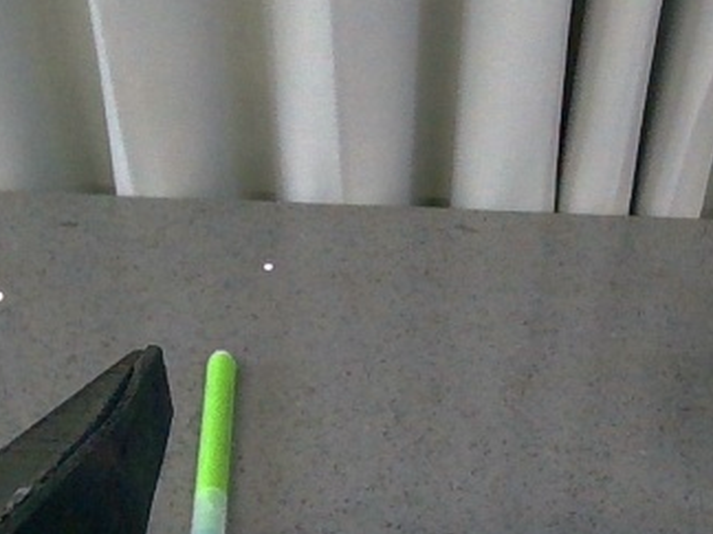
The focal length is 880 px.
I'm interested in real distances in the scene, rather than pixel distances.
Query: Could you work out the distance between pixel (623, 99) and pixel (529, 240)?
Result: 12.0 centimeters
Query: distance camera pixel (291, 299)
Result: 56.9 centimeters
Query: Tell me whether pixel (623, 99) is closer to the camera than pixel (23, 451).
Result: no
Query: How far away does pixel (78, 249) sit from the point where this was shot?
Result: 61.7 centimeters
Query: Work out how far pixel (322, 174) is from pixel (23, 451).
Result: 57.8 centimeters
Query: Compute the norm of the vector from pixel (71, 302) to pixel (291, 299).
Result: 13.7 centimeters
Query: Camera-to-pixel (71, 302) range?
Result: 56.9 centimeters
